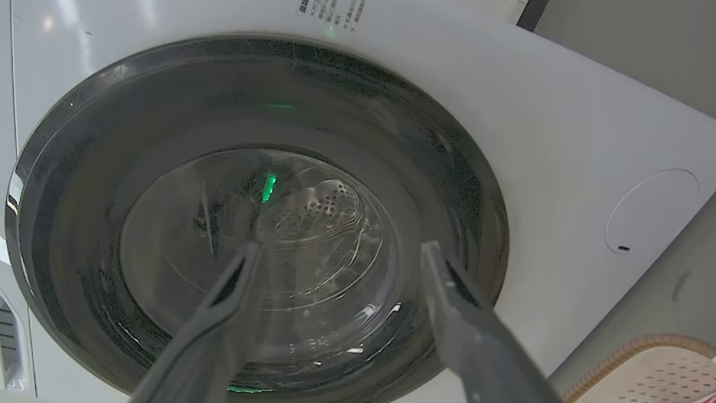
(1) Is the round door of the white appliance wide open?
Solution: No, the round door is closed.
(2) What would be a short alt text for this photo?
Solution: Gripper facing a front-loading washing machine
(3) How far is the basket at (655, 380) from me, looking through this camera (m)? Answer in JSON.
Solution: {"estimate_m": 0.399}
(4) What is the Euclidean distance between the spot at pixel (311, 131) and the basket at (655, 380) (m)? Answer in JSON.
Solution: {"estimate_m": 0.422}
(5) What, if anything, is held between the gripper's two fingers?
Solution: Nothing
